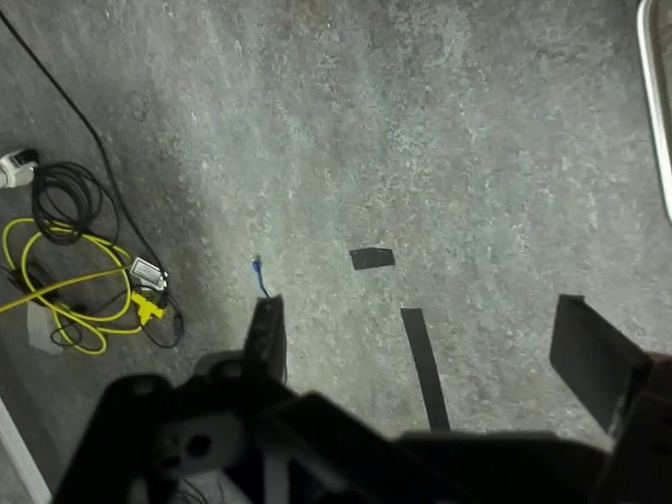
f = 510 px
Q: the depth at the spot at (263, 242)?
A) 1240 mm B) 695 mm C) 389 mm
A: A
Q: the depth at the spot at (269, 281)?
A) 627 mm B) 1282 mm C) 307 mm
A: B
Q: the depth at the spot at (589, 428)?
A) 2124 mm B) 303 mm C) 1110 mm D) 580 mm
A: C
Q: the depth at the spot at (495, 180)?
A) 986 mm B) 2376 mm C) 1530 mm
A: A
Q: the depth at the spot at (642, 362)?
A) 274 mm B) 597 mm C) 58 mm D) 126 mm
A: D
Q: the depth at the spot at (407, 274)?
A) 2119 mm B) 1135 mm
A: B
